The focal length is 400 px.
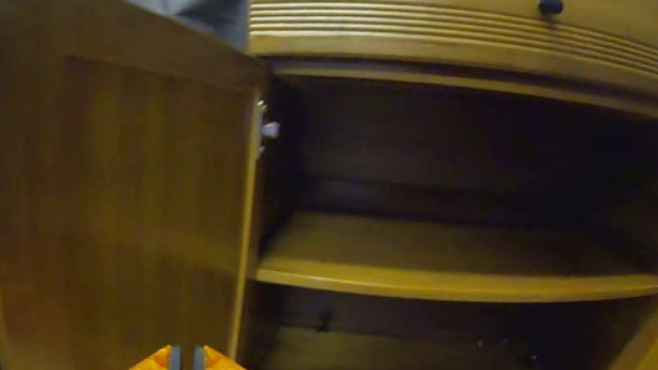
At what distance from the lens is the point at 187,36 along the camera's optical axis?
18.0cm

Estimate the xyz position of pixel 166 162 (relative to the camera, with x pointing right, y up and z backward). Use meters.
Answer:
(-0.080, 0.013, -0.184)

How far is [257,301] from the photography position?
0.42 metres

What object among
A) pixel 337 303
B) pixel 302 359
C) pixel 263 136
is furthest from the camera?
pixel 337 303

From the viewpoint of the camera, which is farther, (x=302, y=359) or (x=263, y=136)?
(x=302, y=359)

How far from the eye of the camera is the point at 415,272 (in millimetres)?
390

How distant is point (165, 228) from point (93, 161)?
0.247 feet

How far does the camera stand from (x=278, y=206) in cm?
47.7

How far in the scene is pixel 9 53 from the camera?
78 mm

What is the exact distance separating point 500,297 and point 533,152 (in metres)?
0.35

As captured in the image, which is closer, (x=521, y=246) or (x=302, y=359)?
(x=521, y=246)

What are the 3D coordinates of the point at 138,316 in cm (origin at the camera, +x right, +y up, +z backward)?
(-9.4, -8.0, -17.7)

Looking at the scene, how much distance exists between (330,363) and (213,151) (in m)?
0.51

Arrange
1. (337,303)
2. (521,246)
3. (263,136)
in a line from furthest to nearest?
(337,303), (521,246), (263,136)

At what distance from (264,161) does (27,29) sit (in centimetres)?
27.3

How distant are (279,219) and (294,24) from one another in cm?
28.9

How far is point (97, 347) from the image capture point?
143mm

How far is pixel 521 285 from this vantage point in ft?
1.21

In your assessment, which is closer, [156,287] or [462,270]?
[156,287]

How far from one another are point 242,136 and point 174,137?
106mm

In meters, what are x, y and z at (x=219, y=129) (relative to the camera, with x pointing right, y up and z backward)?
(-0.069, 0.041, -0.244)

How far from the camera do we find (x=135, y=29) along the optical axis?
0.449ft

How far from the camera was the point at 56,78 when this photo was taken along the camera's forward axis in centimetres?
10.0
